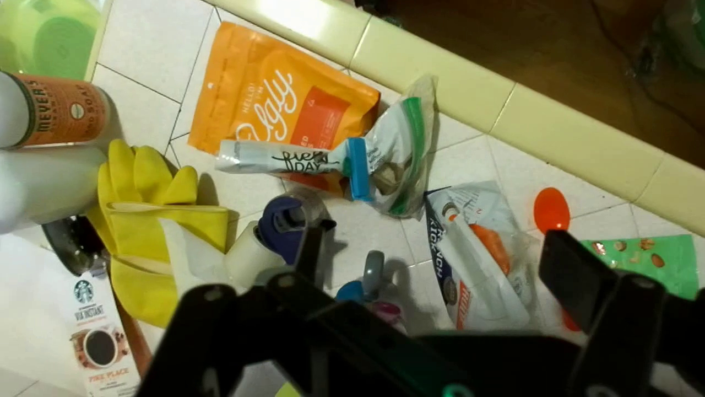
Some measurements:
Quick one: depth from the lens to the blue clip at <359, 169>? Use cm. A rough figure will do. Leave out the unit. 36
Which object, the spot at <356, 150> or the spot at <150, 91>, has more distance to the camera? spot at <150, 91>
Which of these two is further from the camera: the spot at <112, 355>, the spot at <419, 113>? spot at <112, 355>
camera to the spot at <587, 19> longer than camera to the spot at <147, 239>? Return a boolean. true
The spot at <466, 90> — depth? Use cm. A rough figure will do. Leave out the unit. 39
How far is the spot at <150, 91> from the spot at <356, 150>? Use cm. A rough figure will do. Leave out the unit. 25
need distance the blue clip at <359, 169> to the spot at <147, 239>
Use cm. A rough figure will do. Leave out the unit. 25
